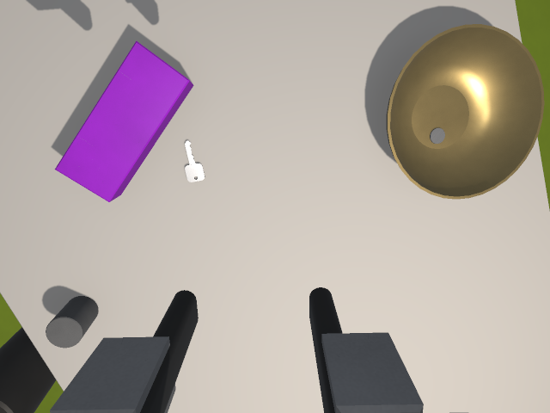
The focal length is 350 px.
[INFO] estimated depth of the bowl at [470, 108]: 413 mm
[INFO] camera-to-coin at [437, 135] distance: 413 mm
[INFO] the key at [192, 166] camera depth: 385 mm
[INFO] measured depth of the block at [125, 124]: 330 mm
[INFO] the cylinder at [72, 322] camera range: 359 mm
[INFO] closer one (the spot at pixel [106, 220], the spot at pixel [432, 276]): the spot at pixel [106, 220]
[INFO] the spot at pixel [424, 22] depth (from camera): 389 mm
